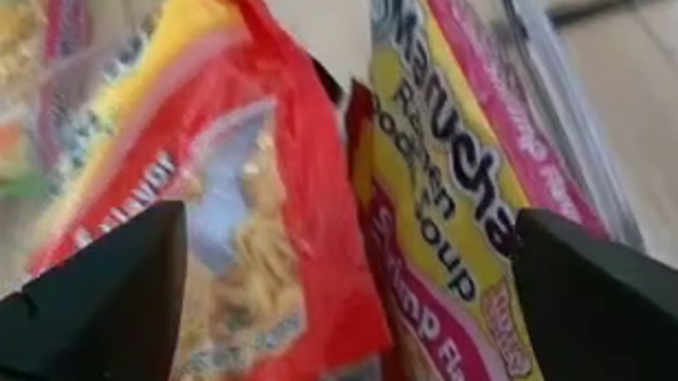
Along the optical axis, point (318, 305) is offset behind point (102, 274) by 39 millimeters.
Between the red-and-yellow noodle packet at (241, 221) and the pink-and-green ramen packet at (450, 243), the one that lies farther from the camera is the pink-and-green ramen packet.
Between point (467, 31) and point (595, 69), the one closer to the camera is point (467, 31).
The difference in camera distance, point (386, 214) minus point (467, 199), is 41 millimeters.
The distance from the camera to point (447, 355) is 175 millimeters.
